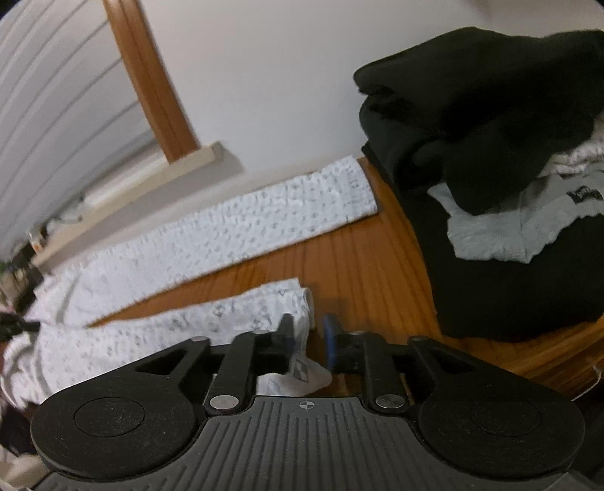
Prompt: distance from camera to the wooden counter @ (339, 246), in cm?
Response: 27.7

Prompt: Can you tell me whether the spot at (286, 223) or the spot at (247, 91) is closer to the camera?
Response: spot at (286, 223)

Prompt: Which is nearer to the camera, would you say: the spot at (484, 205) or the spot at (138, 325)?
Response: spot at (484, 205)

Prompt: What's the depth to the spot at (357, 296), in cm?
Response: 21.6

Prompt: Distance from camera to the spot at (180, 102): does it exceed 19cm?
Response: yes

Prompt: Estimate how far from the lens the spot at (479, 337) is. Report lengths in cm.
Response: 14.6

